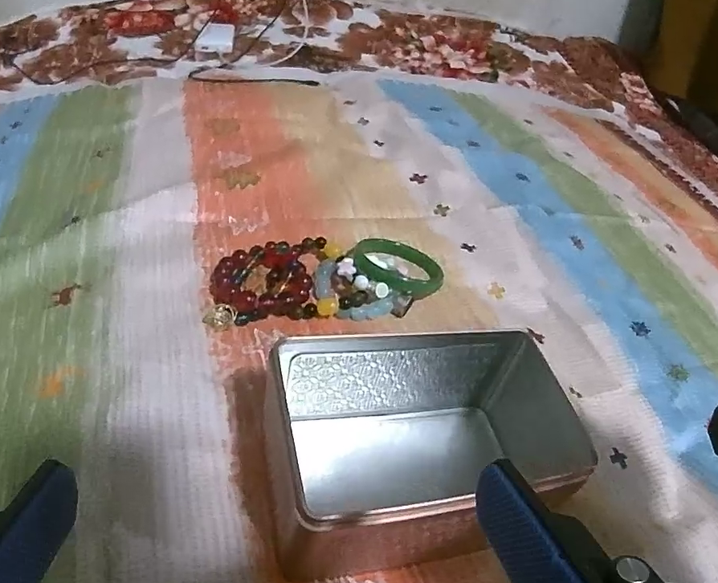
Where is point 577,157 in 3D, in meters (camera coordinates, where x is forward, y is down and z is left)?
(0.712, -0.213, -0.351)

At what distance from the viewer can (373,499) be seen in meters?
0.24

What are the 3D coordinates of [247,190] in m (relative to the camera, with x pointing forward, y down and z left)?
(0.441, -0.094, 0.100)

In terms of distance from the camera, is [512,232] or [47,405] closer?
[47,405]

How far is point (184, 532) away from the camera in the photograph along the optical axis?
203 mm

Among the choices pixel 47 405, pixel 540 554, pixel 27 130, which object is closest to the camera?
pixel 540 554

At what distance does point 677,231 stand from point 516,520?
685mm

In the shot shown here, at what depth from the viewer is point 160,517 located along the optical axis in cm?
20.5

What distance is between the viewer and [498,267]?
0.43 m

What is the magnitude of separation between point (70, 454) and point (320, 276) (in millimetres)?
217

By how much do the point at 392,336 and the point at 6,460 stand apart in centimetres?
21.5

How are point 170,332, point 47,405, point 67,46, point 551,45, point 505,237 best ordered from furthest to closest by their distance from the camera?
point 551,45 → point 67,46 → point 505,237 → point 170,332 → point 47,405

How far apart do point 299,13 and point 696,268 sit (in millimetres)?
857

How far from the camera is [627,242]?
1.727 feet

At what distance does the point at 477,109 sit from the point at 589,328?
1.679 feet

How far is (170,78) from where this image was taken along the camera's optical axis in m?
0.67

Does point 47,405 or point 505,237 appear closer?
point 47,405

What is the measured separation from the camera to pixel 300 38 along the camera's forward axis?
864 millimetres

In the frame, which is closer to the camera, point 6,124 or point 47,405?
point 47,405

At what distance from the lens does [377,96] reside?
0.72 meters

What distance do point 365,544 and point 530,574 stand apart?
0.371 ft

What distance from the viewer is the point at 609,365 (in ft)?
1.14

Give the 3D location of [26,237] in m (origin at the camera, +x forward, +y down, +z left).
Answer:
(0.343, -0.051, 0.274)
